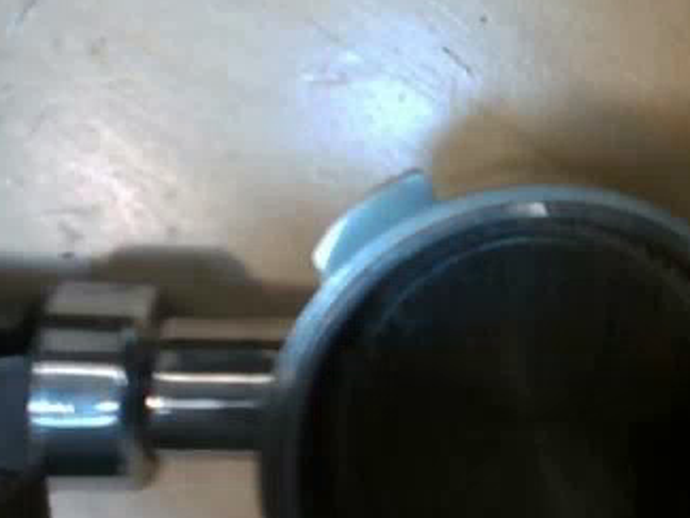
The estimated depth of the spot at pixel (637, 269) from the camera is 152 mm.
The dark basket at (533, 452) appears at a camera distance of 164 mm.
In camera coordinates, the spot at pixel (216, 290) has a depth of 176 mm.
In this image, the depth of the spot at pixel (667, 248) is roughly 138 mm.
